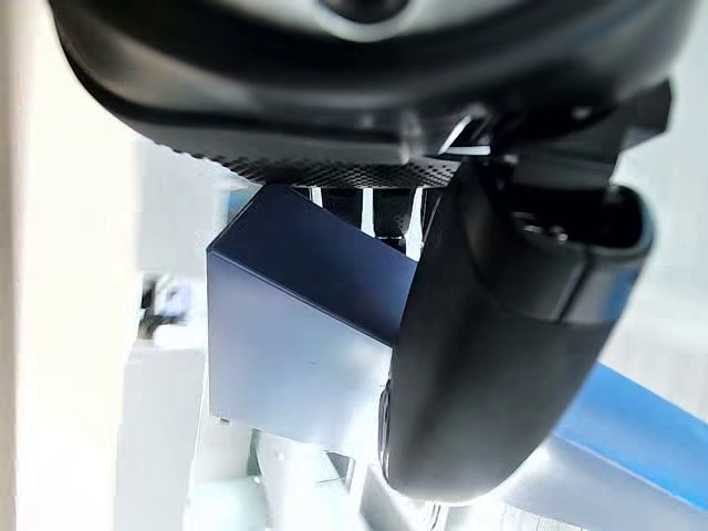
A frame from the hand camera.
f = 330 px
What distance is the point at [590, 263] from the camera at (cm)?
4.2 cm.

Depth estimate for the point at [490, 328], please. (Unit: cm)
4.9 cm.

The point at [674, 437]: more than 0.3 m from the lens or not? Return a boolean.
False

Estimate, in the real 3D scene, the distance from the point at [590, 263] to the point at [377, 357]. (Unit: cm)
6.4 cm.

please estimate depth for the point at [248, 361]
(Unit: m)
0.113 m.

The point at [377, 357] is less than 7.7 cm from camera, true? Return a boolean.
False

